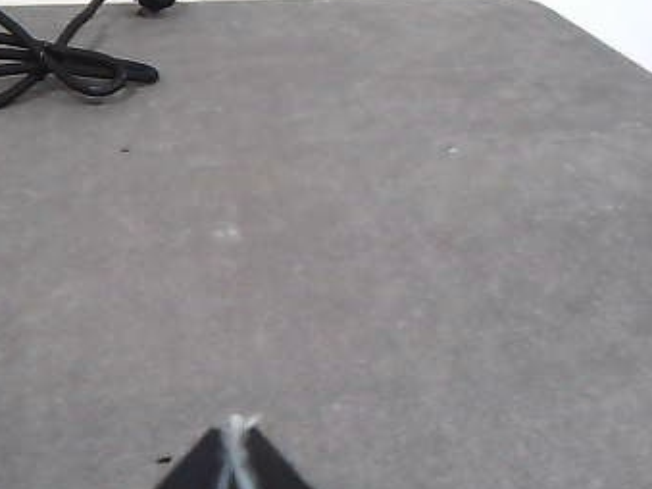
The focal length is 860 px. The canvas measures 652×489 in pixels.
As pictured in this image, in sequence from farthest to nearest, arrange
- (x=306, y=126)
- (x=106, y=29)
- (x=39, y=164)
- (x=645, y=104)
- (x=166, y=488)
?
(x=106, y=29), (x=645, y=104), (x=306, y=126), (x=39, y=164), (x=166, y=488)

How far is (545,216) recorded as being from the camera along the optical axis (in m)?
0.455

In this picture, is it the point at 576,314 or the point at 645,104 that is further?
the point at 645,104

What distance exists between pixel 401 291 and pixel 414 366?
0.051 m

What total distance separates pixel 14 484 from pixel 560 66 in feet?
1.671

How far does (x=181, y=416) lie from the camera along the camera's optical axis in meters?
0.304

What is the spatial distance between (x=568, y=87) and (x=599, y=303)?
266 millimetres

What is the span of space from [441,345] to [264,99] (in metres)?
0.264

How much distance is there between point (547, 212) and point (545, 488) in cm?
19.4

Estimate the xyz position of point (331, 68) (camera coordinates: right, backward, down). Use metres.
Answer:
(0.004, -0.621, -0.124)

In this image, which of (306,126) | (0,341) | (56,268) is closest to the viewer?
(0,341)

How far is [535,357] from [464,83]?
301 millimetres

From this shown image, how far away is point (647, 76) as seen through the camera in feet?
2.124

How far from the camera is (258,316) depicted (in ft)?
1.179

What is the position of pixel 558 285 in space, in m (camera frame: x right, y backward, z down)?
(0.103, -0.400, 0.019)

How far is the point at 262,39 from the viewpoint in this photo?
66.7 cm

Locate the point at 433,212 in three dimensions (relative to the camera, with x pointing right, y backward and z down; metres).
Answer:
(0.054, -0.448, -0.016)

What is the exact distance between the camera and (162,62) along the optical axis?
0.608 m

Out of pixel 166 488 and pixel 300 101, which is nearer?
pixel 166 488

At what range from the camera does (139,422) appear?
0.299m

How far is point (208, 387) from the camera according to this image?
0.318m

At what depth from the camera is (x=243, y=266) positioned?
390mm
